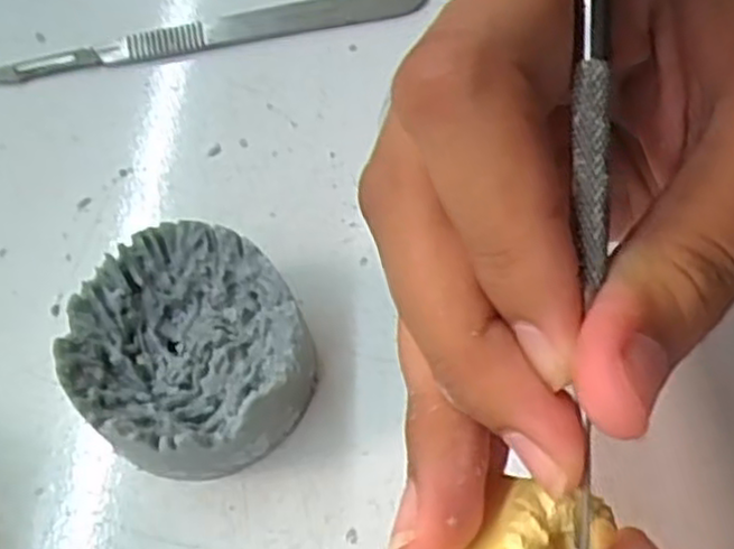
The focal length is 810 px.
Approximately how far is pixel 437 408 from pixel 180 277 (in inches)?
3.57

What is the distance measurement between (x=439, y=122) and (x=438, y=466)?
48mm

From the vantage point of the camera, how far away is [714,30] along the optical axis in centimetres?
12.3

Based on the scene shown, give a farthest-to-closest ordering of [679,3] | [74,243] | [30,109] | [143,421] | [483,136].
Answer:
[30,109] > [74,243] > [143,421] > [679,3] > [483,136]

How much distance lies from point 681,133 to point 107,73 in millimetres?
174

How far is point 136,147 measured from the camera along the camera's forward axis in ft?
0.747

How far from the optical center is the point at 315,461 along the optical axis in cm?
18.6

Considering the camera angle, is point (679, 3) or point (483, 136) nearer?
point (483, 136)

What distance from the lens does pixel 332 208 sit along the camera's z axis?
0.716ft

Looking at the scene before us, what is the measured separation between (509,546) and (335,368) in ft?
0.286

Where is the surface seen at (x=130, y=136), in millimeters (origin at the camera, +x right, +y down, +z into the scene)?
(-67, -39, 230)

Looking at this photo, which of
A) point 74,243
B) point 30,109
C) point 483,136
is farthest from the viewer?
point 30,109

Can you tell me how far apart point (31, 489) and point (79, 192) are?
0.264 feet

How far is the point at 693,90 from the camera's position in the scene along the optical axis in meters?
0.126

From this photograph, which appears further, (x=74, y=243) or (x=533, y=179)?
(x=74, y=243)

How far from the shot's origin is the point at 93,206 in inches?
8.66

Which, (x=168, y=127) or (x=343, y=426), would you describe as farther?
(x=168, y=127)

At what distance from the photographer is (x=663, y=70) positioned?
125 millimetres

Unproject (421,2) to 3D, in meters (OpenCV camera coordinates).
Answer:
(0.017, -0.084, 0.249)

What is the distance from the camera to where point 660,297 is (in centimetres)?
10.7

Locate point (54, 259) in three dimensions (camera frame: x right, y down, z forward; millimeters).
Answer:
(-82, -4, 214)

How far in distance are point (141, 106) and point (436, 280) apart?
0.152m

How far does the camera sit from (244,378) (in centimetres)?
18.6
